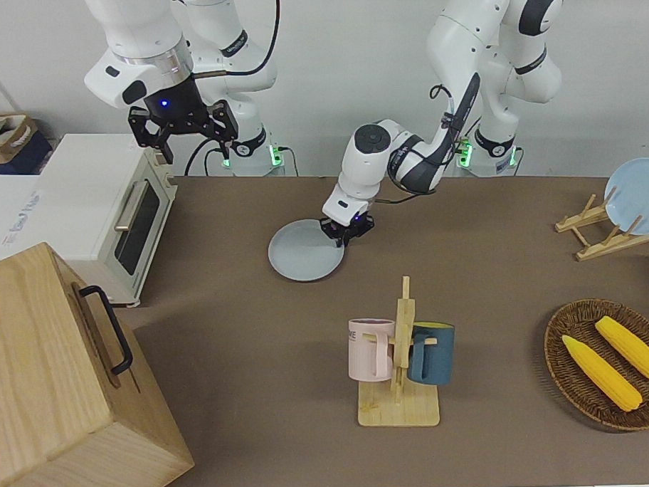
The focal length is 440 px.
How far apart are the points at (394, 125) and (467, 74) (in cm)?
17.1
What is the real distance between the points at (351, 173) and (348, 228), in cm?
21.0
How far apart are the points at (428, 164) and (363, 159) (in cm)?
13.5
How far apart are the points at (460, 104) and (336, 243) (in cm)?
44.9
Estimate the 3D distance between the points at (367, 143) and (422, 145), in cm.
13.3
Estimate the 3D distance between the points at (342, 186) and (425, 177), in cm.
17.1
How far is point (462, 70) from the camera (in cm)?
82.1
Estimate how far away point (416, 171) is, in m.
0.868
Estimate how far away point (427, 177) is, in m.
0.870
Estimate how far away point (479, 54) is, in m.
0.831
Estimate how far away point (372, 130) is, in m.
0.823
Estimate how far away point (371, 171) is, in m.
0.837
